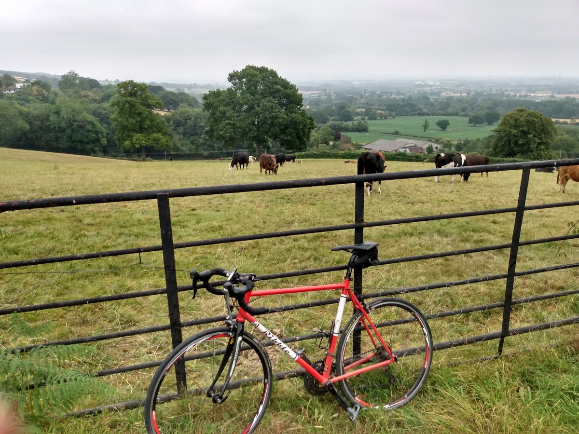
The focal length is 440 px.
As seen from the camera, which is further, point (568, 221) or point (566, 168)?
point (566, 168)

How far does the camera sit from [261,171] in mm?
23359

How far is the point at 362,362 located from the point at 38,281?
4805 mm

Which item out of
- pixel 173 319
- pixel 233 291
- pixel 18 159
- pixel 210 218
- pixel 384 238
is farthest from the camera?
pixel 18 159

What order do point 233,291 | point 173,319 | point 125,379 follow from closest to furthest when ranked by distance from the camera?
1. point 233,291
2. point 173,319
3. point 125,379

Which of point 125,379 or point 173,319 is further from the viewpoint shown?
point 125,379

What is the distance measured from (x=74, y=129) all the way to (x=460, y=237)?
58606mm

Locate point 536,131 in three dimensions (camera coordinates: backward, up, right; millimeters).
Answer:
(-47531, 9334, 26899)

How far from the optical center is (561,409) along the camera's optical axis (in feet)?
9.41

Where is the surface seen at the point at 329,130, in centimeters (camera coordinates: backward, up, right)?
(-7275, 1437, 664)

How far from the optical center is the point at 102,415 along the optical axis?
112 inches

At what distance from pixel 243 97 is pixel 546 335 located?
141 feet

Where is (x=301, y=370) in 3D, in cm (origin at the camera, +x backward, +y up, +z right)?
(-321, -113, 9)

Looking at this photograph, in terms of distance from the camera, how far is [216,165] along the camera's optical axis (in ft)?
105

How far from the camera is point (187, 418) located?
2.77m

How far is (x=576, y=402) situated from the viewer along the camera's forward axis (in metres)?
2.92

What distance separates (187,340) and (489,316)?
152 inches

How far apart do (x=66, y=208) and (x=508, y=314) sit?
10.4 metres

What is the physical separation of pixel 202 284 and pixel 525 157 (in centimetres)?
5158

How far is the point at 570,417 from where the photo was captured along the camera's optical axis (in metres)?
2.81

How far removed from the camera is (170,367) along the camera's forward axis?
2.48 m

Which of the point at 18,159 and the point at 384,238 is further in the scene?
the point at 18,159

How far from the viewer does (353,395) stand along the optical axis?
295cm
